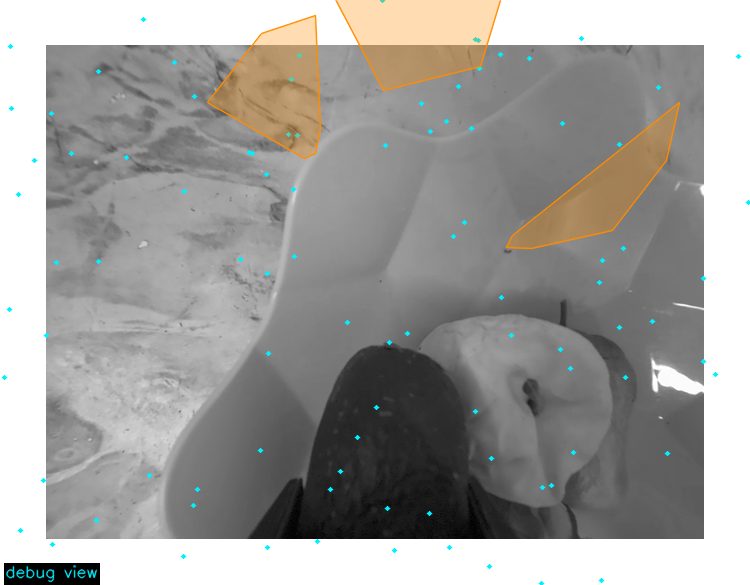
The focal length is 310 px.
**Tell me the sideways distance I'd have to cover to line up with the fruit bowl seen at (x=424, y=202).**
0.017 m right

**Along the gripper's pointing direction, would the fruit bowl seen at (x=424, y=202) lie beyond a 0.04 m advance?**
yes

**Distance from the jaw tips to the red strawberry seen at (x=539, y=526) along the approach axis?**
0.007 m

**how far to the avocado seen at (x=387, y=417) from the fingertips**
0.033 m

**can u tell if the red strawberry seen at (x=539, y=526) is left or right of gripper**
right

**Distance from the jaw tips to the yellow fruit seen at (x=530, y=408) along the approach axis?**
0.015 m

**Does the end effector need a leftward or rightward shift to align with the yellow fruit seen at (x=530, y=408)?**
right

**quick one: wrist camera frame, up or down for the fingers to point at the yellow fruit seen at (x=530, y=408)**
up

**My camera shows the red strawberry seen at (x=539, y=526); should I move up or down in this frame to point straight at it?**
down

